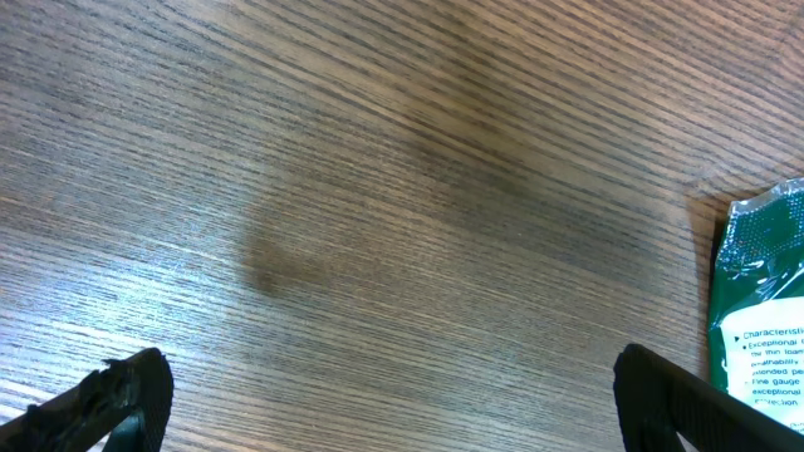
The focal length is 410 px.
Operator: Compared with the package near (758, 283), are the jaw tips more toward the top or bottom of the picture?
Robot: The jaw tips are closer to the bottom edge than the package near (758, 283).
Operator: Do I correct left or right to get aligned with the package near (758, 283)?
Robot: Right, judging by the image.
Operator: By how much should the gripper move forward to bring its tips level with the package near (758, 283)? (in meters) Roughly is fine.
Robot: 0.04 m or so.
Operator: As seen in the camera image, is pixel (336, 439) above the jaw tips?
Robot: No.
